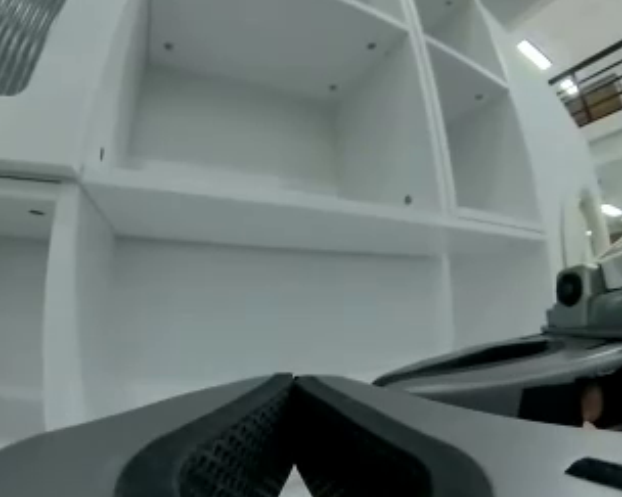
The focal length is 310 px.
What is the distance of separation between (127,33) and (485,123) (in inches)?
26.49

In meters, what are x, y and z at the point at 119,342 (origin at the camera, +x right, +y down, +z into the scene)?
(-0.273, 0.141, 0.391)

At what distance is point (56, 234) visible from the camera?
7.35 inches

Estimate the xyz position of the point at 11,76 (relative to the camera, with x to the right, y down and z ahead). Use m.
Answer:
(-0.492, -0.279, 0.330)

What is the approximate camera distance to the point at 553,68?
4535 mm

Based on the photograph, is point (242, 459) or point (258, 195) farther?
point (258, 195)

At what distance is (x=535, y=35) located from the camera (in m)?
3.813

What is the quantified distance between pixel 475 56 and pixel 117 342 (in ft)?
2.979

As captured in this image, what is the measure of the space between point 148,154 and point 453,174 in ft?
2.092

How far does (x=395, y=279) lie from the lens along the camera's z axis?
0.634m

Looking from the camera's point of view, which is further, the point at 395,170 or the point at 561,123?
the point at 561,123

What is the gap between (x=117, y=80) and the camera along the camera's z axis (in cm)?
26.3

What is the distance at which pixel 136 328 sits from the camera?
0.404m

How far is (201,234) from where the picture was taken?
40.4 cm

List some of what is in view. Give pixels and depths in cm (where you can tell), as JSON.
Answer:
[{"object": "white cabinet", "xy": [299, 205], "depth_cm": 28.5}, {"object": "cabinet door", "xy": [3, 13]}]

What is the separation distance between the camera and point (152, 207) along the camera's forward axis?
275 mm

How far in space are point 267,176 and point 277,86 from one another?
0.193 meters

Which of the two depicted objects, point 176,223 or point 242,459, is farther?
point 176,223
